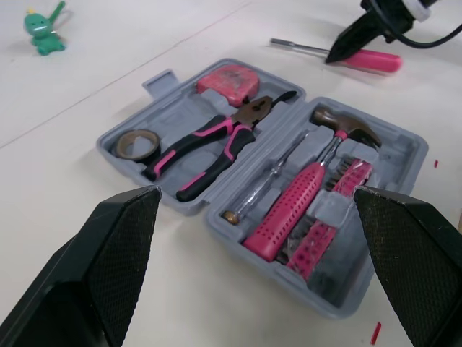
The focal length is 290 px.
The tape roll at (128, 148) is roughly 4.3 centimeters across.
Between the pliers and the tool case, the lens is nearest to the tool case.
